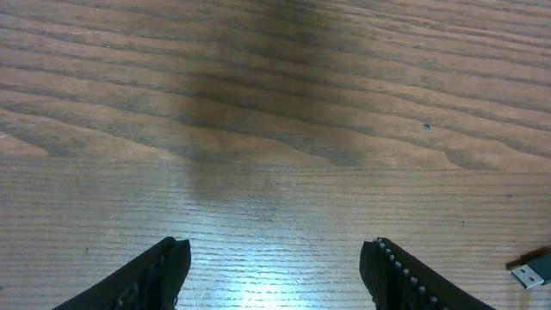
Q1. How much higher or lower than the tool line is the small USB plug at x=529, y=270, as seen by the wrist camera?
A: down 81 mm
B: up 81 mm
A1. A

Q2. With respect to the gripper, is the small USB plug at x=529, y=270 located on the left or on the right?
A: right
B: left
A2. A

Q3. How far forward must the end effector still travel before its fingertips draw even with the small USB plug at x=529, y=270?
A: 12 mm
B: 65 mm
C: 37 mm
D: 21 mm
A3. B

